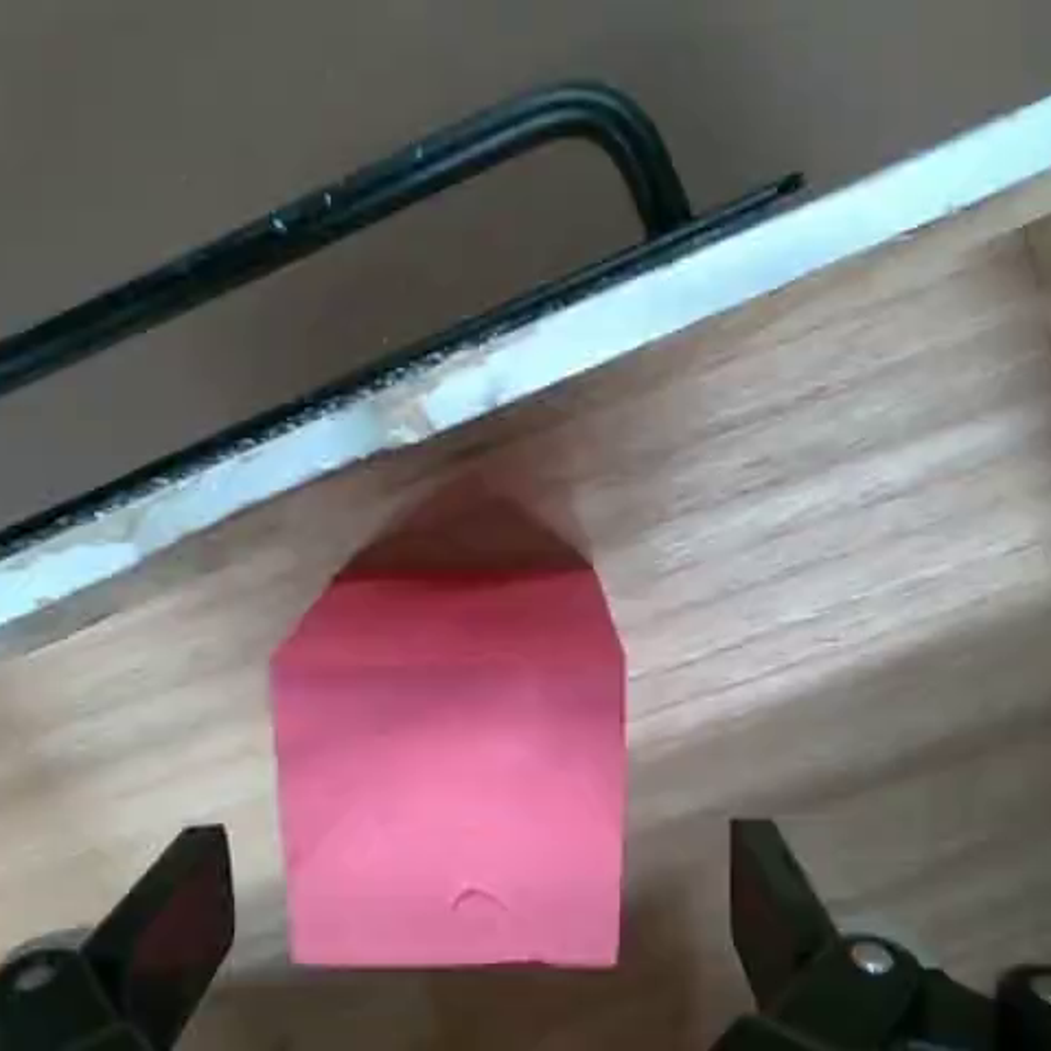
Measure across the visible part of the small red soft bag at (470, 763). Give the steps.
Actual size: about 5.7 cm
Endpoints: (279, 763), (625, 763)
Size in the image = 625 - 279 = 346 px
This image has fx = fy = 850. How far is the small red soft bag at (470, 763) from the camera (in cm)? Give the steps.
Distance = focal length * actual size / size in the image = 850 * 5.7 / 346 = 14.0 cm
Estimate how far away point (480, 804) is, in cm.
14.2
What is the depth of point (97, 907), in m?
0.217
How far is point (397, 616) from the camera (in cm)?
16.0
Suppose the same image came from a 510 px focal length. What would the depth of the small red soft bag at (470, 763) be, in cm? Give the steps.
Distance = focal length * actual size / size in the image = 510 * 5.7 / 346 = 8.4 cm
